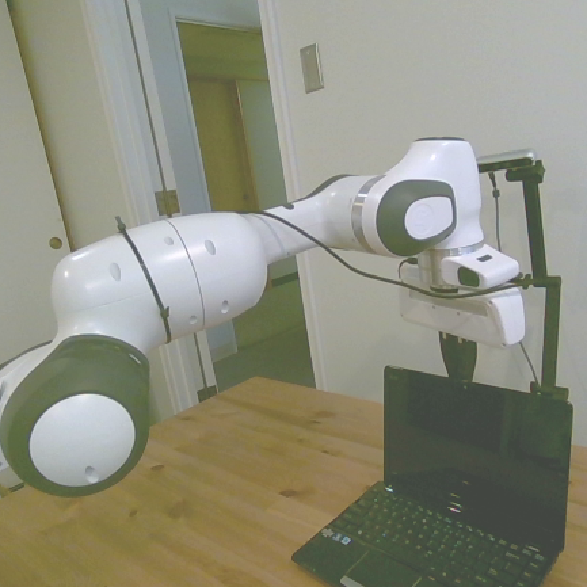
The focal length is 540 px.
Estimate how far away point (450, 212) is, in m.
0.61
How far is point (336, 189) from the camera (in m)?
0.66
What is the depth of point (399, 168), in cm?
60.9
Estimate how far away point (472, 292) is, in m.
0.65
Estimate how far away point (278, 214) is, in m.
0.63
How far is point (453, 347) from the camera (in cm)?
74.0
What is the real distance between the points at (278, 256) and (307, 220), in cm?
5.9
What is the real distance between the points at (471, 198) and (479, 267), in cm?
8.3
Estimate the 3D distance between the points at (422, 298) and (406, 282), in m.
0.04
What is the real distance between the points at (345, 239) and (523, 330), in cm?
24.4
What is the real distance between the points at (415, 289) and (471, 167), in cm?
19.0
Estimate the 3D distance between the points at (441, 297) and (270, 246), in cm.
24.4
